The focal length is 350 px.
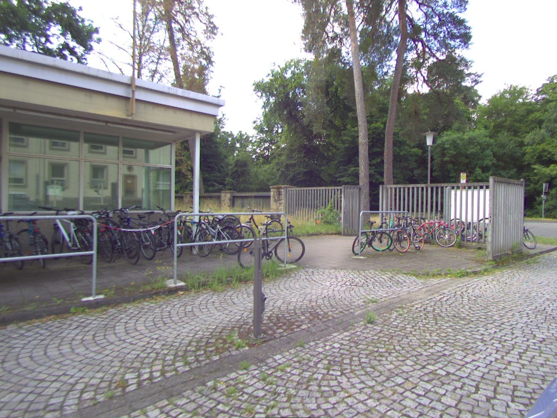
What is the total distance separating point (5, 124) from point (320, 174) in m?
39.1

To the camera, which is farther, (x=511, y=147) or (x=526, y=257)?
(x=511, y=147)

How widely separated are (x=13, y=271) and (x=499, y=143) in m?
61.8

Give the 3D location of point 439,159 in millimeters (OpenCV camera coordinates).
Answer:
(21112, -6198, 44468)

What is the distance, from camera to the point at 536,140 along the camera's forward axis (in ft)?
145

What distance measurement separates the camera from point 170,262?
7417mm

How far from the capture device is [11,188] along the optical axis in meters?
7.91

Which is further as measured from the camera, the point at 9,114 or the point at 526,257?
the point at 526,257

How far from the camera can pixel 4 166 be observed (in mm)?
7817

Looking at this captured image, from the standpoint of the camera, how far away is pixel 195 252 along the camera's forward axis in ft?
28.9

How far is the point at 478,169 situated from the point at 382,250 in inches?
1551

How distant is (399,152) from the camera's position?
42.1 meters

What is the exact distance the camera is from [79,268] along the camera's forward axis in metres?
6.72

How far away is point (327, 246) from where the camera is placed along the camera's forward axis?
412 inches

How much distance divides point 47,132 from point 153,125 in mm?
3561

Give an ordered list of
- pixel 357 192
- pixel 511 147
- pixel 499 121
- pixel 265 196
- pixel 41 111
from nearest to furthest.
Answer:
1. pixel 41 111
2. pixel 357 192
3. pixel 265 196
4. pixel 511 147
5. pixel 499 121

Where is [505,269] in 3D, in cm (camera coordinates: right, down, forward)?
(551, 141, 819)

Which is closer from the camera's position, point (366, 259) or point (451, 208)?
point (366, 259)

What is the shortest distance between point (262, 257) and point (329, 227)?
8495 mm

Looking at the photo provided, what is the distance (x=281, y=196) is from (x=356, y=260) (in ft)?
36.9

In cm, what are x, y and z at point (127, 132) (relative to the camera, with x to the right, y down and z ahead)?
(-403, -196, 936)

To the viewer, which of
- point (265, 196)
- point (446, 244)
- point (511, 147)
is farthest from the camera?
point (511, 147)

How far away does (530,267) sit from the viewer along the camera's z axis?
8.58 metres
